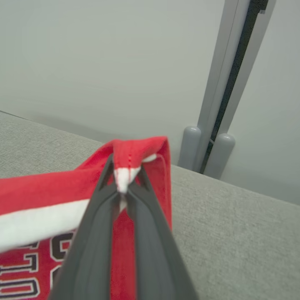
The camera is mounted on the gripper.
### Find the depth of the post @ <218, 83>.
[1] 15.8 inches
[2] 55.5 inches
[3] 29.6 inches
[1] 15.8 inches

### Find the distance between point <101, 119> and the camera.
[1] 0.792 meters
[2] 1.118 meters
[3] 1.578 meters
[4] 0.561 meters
[4] 0.561 meters

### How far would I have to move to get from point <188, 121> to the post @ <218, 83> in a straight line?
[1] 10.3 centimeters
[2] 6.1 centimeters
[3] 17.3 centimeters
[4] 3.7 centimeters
[1] 10.3 centimeters

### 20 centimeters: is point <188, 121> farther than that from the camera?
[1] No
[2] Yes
[2] Yes

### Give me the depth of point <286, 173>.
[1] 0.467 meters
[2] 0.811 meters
[1] 0.467 meters

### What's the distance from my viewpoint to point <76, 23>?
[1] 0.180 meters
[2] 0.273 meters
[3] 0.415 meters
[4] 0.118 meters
[3] 0.415 meters

